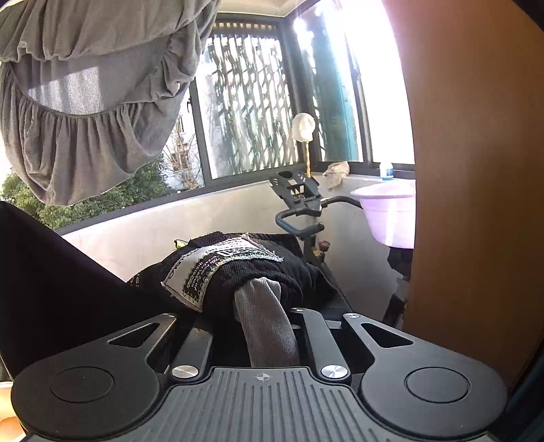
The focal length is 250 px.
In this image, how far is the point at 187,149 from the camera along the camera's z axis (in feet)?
4.697

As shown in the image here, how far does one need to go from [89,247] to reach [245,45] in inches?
64.64

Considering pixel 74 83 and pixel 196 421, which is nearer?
pixel 196 421

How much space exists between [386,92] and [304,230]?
86.2cm

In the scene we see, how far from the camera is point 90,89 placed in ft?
2.313

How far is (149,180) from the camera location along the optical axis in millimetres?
1363

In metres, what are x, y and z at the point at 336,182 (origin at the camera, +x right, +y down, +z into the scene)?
(0.405, -0.301, 1.388)

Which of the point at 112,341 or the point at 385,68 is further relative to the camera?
the point at 385,68

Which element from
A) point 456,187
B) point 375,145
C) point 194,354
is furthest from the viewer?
point 375,145

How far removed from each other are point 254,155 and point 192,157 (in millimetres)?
414

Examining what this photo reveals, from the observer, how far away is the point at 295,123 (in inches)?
59.29

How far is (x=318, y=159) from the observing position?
1663 mm

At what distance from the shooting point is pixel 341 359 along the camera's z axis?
61mm

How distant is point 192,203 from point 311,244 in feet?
2.293

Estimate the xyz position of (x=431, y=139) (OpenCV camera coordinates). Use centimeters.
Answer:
(25.6, -14.7, 30.5)

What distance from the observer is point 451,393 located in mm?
38

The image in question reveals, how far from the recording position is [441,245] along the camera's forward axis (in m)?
0.342

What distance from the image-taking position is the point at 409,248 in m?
0.699

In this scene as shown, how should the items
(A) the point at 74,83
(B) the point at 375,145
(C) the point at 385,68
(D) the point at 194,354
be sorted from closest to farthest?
(D) the point at 194,354 → (A) the point at 74,83 → (C) the point at 385,68 → (B) the point at 375,145

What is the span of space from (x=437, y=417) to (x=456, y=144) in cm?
37.5

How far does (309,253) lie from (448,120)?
1.031 m

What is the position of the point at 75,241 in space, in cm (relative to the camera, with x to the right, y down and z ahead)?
(-108.0, 3.3, 113.5)

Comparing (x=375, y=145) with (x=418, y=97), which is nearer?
(x=418, y=97)
